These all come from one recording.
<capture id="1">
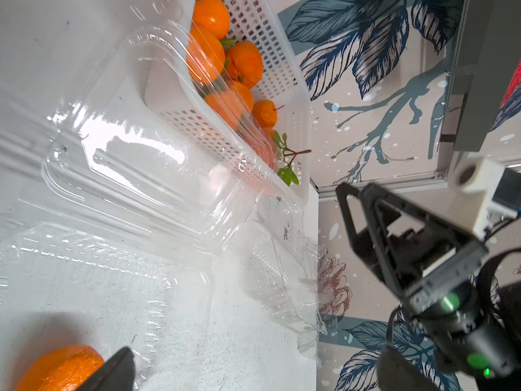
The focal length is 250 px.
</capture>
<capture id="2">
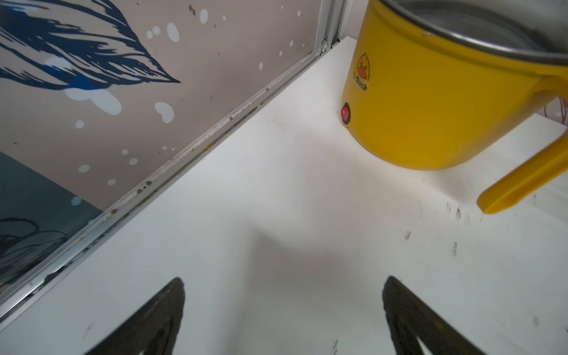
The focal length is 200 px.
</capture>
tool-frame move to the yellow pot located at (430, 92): Right: 10.4 cm; up: 7.2 cm; forward: 8.7 cm
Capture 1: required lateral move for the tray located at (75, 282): Left
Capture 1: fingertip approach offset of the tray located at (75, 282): 11.4 cm
